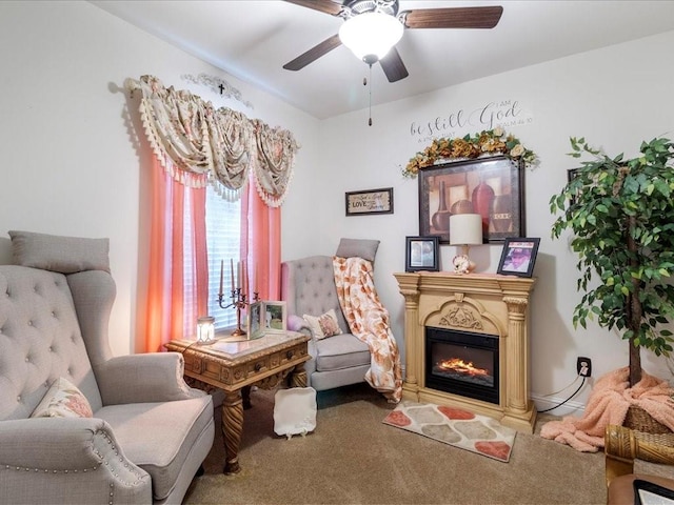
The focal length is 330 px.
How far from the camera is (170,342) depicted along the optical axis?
216 cm

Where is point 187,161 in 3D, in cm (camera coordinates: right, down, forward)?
(-99, -61, 220)

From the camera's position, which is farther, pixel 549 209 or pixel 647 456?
pixel 549 209

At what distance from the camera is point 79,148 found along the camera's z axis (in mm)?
1883

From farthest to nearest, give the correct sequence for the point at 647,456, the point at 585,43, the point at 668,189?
the point at 585,43 > the point at 668,189 > the point at 647,456

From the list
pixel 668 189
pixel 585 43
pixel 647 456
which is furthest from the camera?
pixel 585 43

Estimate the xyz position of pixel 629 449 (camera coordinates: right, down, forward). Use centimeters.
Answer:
(103, 70, 116)

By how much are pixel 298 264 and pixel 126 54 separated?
6.33 ft

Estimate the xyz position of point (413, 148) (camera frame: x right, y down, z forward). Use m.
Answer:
(0.72, -0.98, 3.11)

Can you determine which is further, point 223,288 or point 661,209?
point 223,288

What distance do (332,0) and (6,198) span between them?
1.88 meters

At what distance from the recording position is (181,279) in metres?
2.27

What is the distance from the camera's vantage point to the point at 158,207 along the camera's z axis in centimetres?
214

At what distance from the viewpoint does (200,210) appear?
2.38m

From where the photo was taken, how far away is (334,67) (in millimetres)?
2584

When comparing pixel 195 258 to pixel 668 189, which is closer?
pixel 668 189

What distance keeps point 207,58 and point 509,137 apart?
2415mm

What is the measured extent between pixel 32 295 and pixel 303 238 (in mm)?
2258

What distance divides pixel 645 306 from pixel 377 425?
186cm

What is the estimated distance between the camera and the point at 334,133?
142 inches

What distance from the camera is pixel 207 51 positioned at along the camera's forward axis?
2.38 meters

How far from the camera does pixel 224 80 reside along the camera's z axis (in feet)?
8.72

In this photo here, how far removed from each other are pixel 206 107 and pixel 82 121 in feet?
2.44
